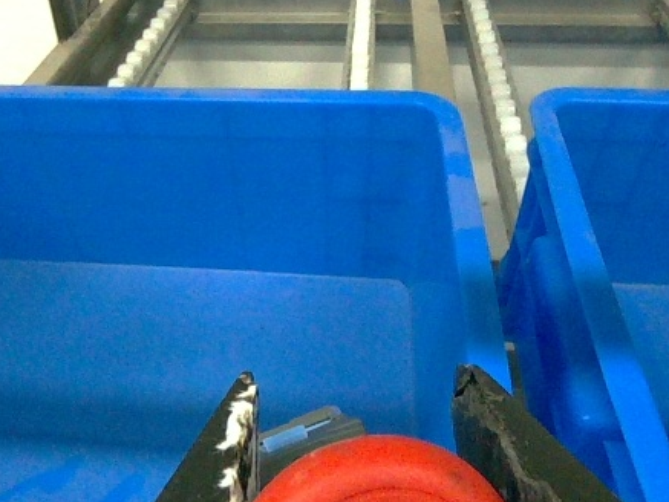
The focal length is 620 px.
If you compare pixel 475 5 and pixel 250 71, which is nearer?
pixel 475 5

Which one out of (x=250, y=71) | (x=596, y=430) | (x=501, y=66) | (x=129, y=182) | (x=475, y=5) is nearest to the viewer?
(x=596, y=430)

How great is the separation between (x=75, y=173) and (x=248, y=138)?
0.131 meters

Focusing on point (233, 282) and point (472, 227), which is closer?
point (472, 227)

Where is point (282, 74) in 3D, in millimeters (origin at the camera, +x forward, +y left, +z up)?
(1026, 86, 293)

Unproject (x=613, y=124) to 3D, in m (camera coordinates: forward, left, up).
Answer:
(0.379, -0.166, 0.076)

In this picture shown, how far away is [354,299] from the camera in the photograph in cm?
46.4

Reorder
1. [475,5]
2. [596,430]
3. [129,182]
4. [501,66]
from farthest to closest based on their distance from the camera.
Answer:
[475,5] → [501,66] → [129,182] → [596,430]

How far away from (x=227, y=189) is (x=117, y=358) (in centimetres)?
14.4

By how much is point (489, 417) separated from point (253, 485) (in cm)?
3.3

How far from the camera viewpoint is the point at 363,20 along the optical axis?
0.869m

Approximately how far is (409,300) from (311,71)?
2.150ft

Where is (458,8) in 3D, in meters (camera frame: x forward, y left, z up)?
(0.948, -0.187, 0.367)

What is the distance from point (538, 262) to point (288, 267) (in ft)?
0.705

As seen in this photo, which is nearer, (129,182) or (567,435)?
(567,435)

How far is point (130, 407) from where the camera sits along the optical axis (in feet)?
1.339

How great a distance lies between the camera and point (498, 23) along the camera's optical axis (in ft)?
3.132

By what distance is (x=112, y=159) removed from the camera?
41.8cm

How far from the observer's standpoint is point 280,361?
42.8cm

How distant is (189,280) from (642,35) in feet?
2.711

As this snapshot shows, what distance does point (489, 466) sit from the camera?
3.36 inches

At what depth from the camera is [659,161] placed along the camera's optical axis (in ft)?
1.301

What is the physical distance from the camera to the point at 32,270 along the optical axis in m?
0.489
